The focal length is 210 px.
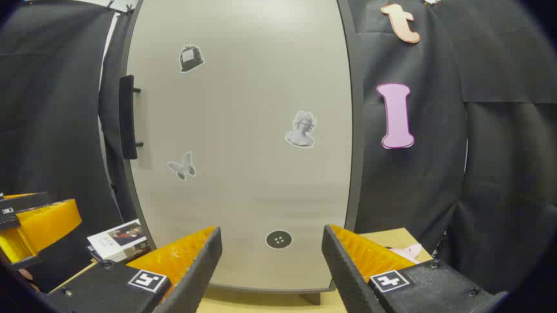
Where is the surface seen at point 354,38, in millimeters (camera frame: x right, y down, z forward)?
(117, -199, 249)

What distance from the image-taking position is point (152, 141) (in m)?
0.29

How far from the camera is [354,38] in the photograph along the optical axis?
0.816 feet

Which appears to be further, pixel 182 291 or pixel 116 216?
pixel 116 216

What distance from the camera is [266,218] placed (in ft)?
1.04

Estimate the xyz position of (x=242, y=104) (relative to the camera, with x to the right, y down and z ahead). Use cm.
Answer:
(-5.1, -8.3, 28.0)

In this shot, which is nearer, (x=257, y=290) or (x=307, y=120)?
(x=307, y=120)

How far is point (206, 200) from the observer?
0.31 metres

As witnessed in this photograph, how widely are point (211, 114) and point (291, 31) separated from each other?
187 millimetres

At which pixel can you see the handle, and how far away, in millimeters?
[128,116], 259 millimeters

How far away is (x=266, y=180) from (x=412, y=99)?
825 mm

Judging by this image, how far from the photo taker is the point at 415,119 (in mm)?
762

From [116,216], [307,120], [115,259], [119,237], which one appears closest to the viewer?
[307,120]

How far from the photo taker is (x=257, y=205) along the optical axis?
0.31 metres

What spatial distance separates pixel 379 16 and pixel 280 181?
3.405ft

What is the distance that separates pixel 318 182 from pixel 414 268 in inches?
9.14

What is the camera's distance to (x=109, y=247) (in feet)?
1.37

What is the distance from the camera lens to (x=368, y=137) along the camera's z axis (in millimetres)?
794
